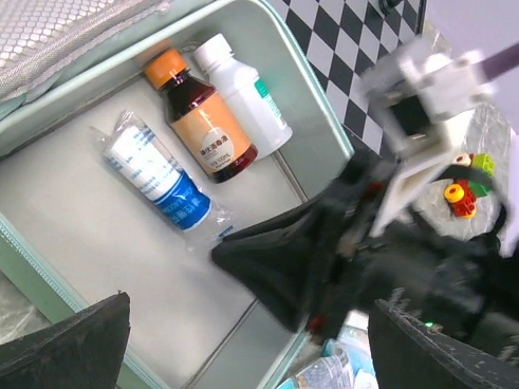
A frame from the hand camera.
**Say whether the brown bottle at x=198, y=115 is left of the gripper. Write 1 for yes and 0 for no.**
1

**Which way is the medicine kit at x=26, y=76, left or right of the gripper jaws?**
From what I can see, left.

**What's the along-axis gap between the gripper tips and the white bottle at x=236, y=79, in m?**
0.23 meters ahead.

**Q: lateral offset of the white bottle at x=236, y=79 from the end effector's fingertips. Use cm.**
Maybe 2 centimeters left.

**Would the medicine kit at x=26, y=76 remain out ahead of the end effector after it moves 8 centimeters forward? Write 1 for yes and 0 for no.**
1

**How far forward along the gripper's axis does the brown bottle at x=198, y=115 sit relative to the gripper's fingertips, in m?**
It's 0.19 meters.

